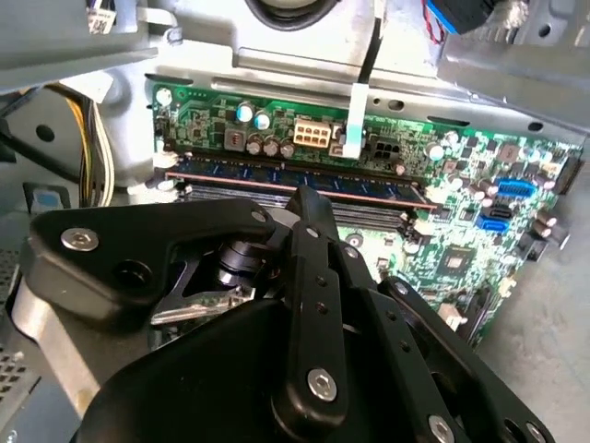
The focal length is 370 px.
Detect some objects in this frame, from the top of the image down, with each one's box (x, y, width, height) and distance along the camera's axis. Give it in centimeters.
1. red wire: [421, 0, 23, 44]; 19.3 cm
2. green circuit board: [152, 85, 429, 260]; 24.5 cm
3. yellow and black cable: [65, 97, 28, 110]; 20.9 cm
4. blue RAM module: [166, 158, 270, 52]; 19.3 cm
5. blue RAM module: [496, 178, 41, 20]; 21.5 cm
6. blue and black connector: [476, 205, 37, 29]; 22.3 cm

